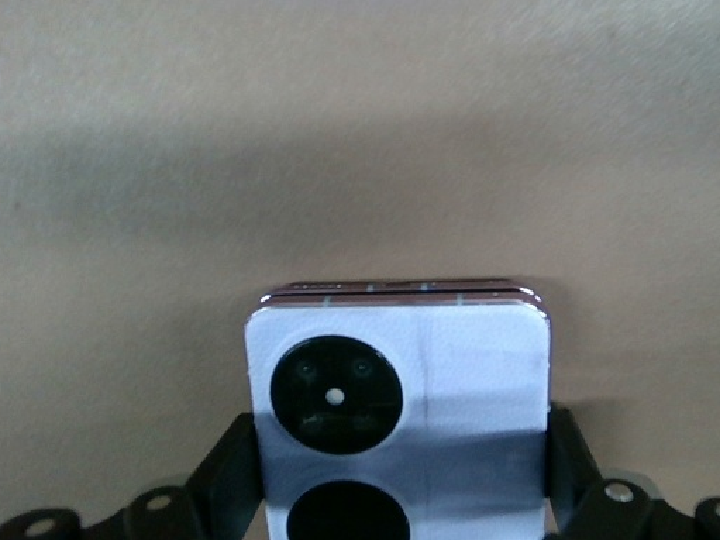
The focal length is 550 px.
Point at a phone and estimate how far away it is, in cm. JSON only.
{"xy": [399, 391], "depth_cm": 12.9}
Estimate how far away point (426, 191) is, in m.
0.134
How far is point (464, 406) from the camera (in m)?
0.131
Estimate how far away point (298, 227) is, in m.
0.136
